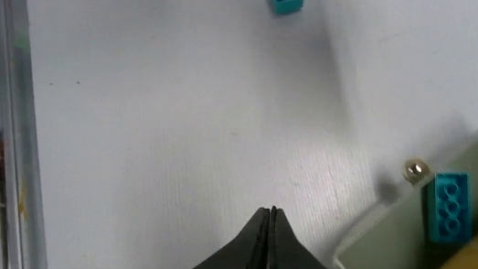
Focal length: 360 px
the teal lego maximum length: 5.7 centimetres
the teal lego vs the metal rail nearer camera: the teal lego
